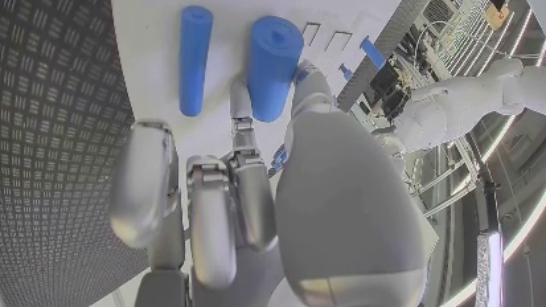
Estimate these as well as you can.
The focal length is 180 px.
Q1. What is the real-world size of the thinner blue rod located at x=195, y=58 at its longest in cm? Leave out the unit.
A1. 4.8

